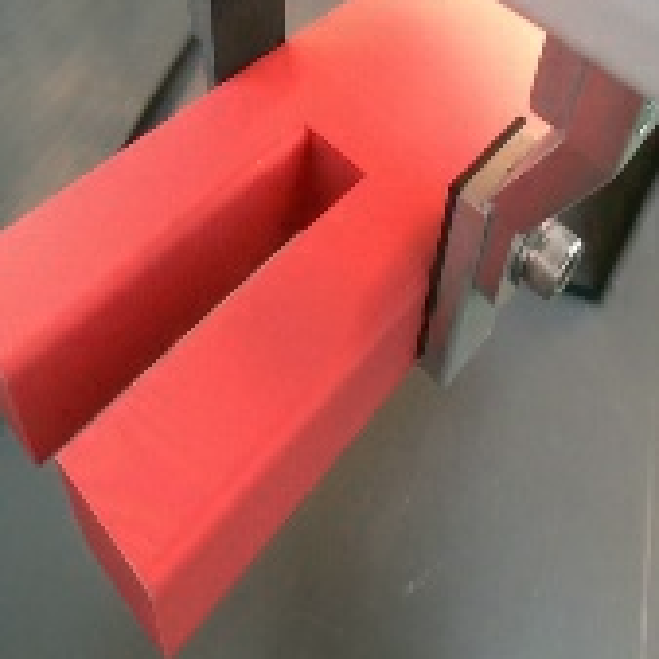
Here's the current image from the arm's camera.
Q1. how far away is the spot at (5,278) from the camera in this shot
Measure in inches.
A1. I'd estimate 4.6 in.

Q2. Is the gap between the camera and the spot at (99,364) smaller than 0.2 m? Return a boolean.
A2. True

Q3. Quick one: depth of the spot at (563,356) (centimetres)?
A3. Roughly 25.5 cm from the viewpoint.

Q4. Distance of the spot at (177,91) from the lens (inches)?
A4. Estimated at 12.8 in.

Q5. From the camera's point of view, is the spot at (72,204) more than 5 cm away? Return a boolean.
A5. True

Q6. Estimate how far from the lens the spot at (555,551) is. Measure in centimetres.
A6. 21.8 cm or so.

